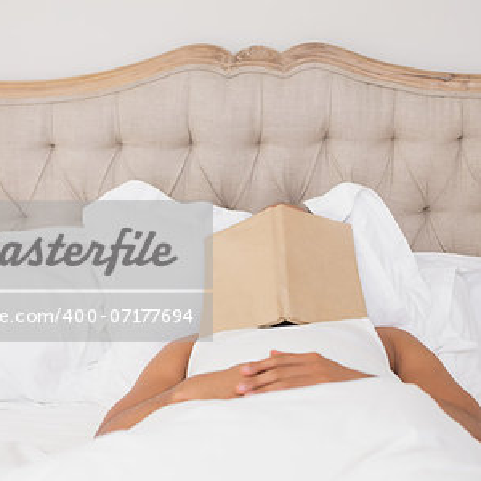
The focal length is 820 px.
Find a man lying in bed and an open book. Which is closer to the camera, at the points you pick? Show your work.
Man lying in bed: pixel (289, 375), depth ≈ 122.3 cm
Open book: pixel (284, 271), depth ≈ 150.0 cm
Compare the depths: 122.3 < 150.0
Answer: man lying in bed
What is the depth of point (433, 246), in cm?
181.2
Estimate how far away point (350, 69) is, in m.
1.79
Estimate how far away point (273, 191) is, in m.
1.81
